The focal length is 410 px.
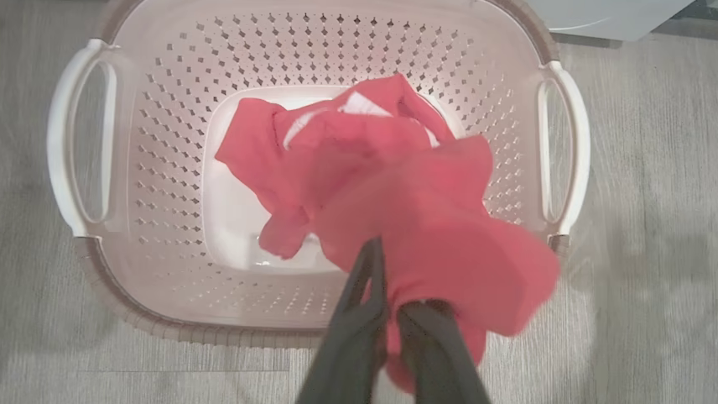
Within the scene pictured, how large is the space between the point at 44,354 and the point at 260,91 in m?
0.307

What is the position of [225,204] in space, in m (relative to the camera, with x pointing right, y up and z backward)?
(-0.119, -0.003, -0.387)

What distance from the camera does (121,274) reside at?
0.267 meters

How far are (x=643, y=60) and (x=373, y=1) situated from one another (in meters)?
0.351

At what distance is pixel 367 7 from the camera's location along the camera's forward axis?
1.036 feet

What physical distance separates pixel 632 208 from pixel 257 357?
423 mm

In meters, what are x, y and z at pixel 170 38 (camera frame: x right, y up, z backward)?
(-0.136, 0.119, -0.322)

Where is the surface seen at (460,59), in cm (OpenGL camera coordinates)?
(8.1, 11.4, -32.8)

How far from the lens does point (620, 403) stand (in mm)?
393

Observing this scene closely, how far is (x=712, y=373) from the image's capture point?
402 mm

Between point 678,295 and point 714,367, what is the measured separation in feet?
0.309

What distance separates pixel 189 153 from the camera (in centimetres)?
37.7

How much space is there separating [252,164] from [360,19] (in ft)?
0.469

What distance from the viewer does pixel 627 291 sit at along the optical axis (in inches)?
16.20

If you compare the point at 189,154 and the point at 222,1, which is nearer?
the point at 222,1

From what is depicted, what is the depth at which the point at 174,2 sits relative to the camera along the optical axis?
0.301 metres

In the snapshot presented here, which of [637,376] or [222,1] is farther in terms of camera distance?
[637,376]

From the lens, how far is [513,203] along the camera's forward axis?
0.295m

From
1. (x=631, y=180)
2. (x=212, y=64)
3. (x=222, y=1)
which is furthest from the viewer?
(x=631, y=180)

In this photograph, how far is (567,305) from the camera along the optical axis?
1.333 feet

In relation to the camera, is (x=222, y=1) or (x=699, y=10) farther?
(x=699, y=10)

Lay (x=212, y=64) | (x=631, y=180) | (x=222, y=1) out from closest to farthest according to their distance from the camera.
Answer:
(x=222, y=1) → (x=212, y=64) → (x=631, y=180)

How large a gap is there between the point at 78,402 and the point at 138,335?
7.8cm
